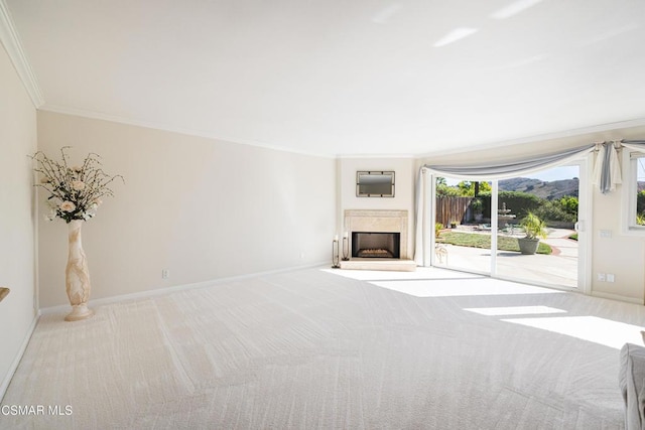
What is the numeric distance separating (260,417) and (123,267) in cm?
312

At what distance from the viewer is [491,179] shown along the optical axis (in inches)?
210

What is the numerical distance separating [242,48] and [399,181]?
15.5 ft

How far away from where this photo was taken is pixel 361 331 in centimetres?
298

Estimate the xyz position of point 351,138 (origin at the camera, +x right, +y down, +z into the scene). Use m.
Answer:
(0.48, -1.29, 4.94)

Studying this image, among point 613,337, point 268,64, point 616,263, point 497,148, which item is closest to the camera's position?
point 268,64

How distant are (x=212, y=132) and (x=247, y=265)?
228 cm

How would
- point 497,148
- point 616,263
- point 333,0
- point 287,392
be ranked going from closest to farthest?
point 333,0 → point 287,392 → point 616,263 → point 497,148

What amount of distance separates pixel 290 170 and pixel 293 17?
13.1 feet

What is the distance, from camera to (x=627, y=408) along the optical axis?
1369 mm

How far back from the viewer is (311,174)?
612 centimetres

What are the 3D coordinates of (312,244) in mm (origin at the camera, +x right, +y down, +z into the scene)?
(-202, 616, 6188)

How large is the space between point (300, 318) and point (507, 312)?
2.48 metres

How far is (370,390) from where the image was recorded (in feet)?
6.65

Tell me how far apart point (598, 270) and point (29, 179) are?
7.15m

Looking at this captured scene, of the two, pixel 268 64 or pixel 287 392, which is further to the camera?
pixel 268 64

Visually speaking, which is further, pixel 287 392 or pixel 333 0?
pixel 287 392

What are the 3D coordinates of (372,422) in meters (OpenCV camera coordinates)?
(0.29, 1.22, 1.73)

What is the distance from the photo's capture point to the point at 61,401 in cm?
192

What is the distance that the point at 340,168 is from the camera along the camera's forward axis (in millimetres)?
6445

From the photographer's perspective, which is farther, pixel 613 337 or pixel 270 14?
pixel 613 337

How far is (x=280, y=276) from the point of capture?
5270 mm

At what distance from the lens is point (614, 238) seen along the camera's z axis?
4086 millimetres
